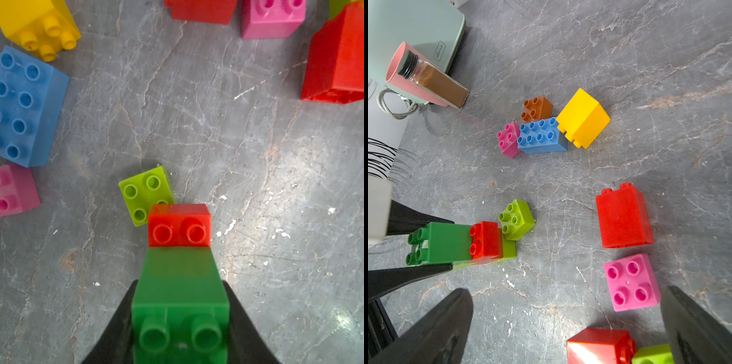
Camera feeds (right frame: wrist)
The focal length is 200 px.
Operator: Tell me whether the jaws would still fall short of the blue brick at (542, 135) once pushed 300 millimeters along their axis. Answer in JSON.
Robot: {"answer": false}
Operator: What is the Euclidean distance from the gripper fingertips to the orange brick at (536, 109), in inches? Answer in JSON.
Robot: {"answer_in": 8.3}
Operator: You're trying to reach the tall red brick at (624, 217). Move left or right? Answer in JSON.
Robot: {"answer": "right"}
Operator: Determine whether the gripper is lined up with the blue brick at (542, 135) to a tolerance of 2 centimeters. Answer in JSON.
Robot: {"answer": false}
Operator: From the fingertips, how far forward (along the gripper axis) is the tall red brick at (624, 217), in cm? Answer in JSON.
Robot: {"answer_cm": 6.1}
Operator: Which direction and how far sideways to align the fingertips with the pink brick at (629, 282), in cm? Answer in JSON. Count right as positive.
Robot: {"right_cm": 4.6}
